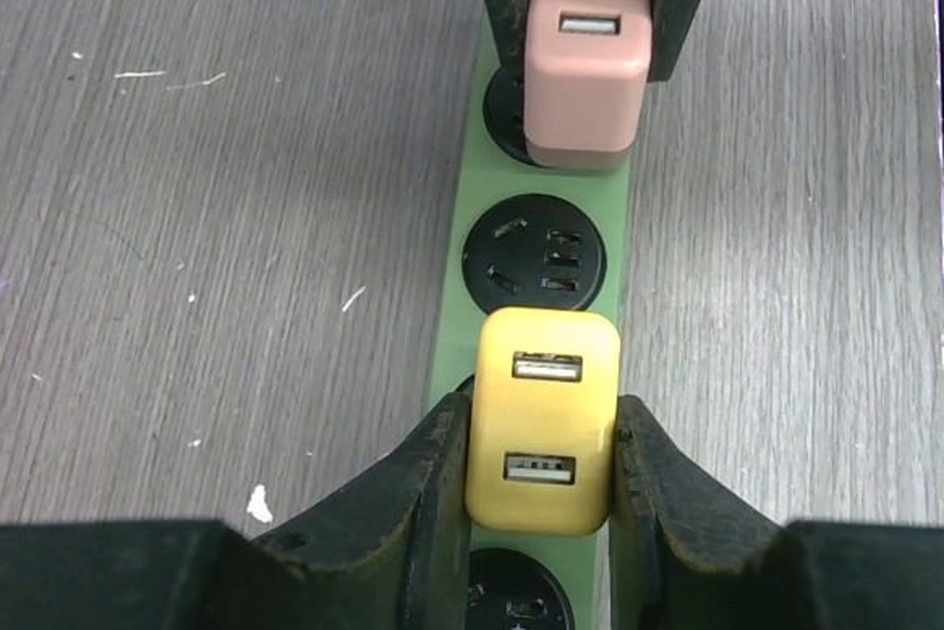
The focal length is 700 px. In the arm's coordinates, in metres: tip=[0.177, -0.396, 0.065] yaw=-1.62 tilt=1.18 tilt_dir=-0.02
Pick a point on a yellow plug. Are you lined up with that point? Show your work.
Yellow plug: at (544, 397)
Going straight down, the gripper lands at: (535, 414)
Gap right in the picture ≈ 0.004 m
Gap up in the picture ≈ -0.002 m
Picture right, in the arm's axes = (cos(yaw), sin(yaw)) = (cos(-1.62), sin(-1.62)) = (-0.049, -0.999)
Picture up, in the arm's axes = (-sin(yaw), cos(yaw)) = (0.999, -0.049)
Move = gap right * picture right + gap up * picture up = 0.004 * (-0.049, -0.999) + (-0.002) * (0.999, -0.049) = (-0.002, -0.004) m
Goal = tip + move = (0.177, -0.396) + (-0.002, -0.004) = (0.175, -0.400) m
Distance to move = sqrt((-0.002)^2 + (-0.004)^2) = 0.004 m
Lined up (within 0.02 m)? 0.004 < 0.02, so yes
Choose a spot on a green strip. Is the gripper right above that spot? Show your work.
Green strip: at (497, 178)
Going straight down, the gripper lands at: (535, 414)
Gap right in the picture ≈ -0.011 m
Gap up in the picture ≈ 0.065 m
Picture right, in the arm's axes = (cos(yaw), sin(yaw)) = (cos(-1.62), sin(-1.62)) = (-0.049, -0.999)
Picture up, in the arm's axes = (-sin(yaw), cos(yaw)) = (0.999, -0.049)
Move = gap right * picture right + gap up * picture up = -0.011 * (-0.049, -0.999) + 0.065 * (0.999, -0.049) = (0.065, 0.008) m
Goal = tip + move = (0.177, -0.396) + (0.065, 0.008) = (0.242, -0.388) m
Distance to move = sqrt(0.065^2 + 0.008^2) = 0.065 m
Lined up (within 0.02 m)? 0.065 >= 0.02, so no
